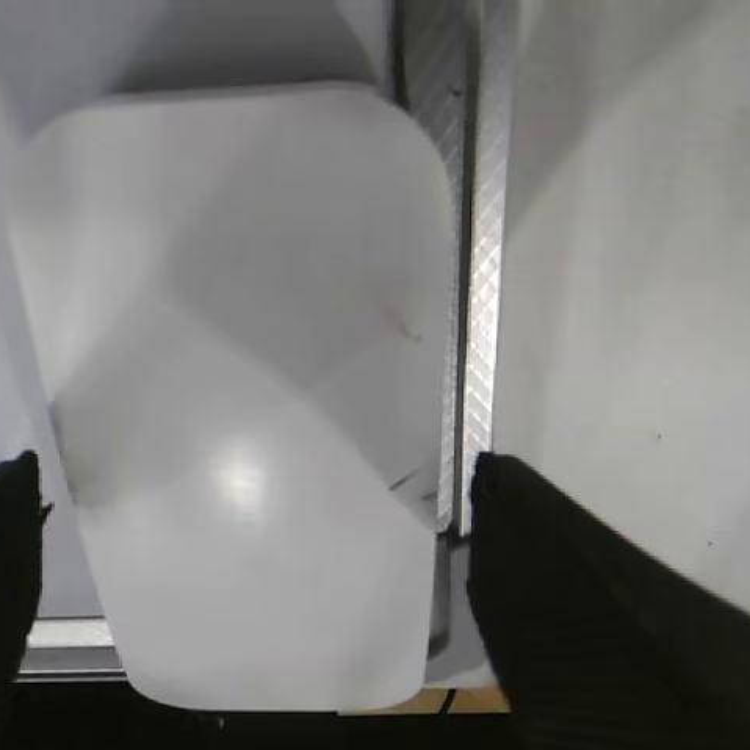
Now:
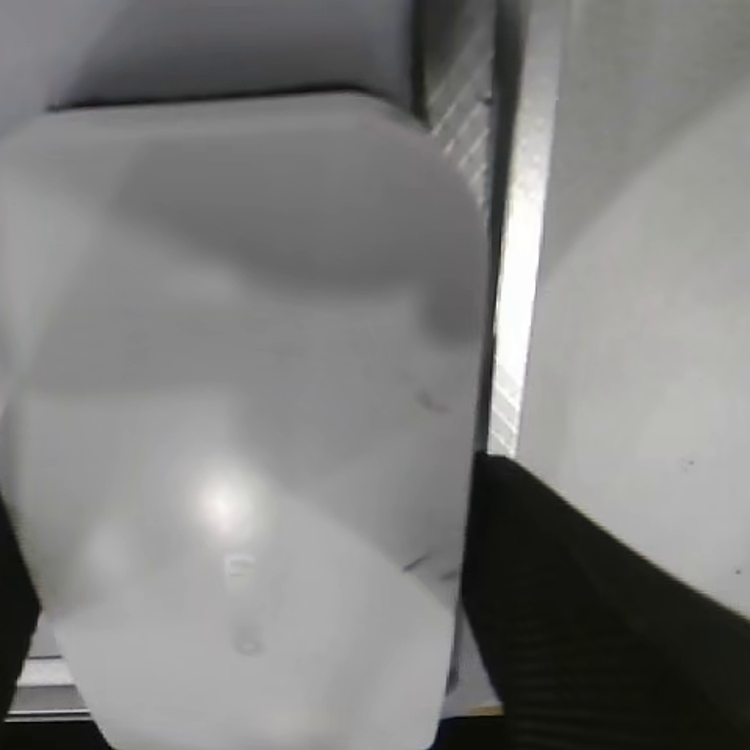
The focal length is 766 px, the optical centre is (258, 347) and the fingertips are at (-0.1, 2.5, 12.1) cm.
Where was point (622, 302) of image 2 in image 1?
[581, 276]
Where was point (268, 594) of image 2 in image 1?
[273, 509]
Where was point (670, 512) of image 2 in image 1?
[643, 486]
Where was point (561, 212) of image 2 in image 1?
[522, 190]
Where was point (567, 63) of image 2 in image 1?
[521, 55]
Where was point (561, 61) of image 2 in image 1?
[515, 55]
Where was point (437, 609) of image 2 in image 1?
[419, 528]
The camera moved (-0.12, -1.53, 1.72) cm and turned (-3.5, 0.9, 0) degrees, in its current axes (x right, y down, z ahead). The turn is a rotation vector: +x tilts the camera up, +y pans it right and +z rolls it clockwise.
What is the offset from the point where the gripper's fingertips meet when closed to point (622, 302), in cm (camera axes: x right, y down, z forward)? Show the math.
In image 1: (581, 276)
Lens distortion: small
With the camera's turn undone = (581, 276) rotated by (3.5, -0.9, 0) degrees = (569, 229)
Disparity in y = 229 − 302 = -73 px
Pixels from centre = 229 − 347 = -118 px
Depth = (focal length × move down − pixels from centre × move ahead) ÷ disparity = (766 × (-1.53) − (-118) × 1.72) ÷ (-73) = (-1171.98 − (-202.96)) ÷ (-73) = -969.02 ÷ (-73) = 13.3 cm
Right of the camera = (x − centre x) × depth ÷ focal length = (622 − 258) × 13.3 ÷ 766 = 6.3 cm
Down from the camera = (y − centre y) × depth ÷ focal length = (302 − 347) × 13.3 ÷ 766 = -0.8 cm
From the fingertips = (right, down, depth) − fingertips = (6.3, -0.8, 13.3) − (-0.1, 2.5, 12.1) = (6.4, -3.3, 1.2) cm
Would closing now pinch that exact spot? no
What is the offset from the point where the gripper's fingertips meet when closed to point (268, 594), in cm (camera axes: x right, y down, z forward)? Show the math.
In image 1: (273, 509)
Lens distortion: small
With the camera's turn undone = (273, 509) rotated by (3.5, -0.9, 0) degrees = (261, 461)
Disparity in y = 461 − 594 = -133 px
Pixels from centre = 461 − 347 = 114 px
Depth = (focal length × move down − pixels from centre × move ahead) ÷ disparity = (766 × (-1.53) − 114 × 1.72) ÷ (-133) = (-1171.98 − 196.08) ÷ (-133) = -1368.06 ÷ (-133) = 10.3 cm
Right of the camera = (x − centre x) × depth ÷ focal length = (268 − 258) × 10.3 ÷ 766 = 0.1 cm
Down from the camera = (y − centre y) × depth ÷ focal length = (594 − 347) × 10.3 ÷ 766 = 3.3 cm
From the fingertips = (right, down, depth) − fingertips = (0.1, 3.3, 10.3) − (-0.1, 2.5, 12.1) = (0.2, 0.8, -1.8) cm
Would closing now pinch that exact spot? yes
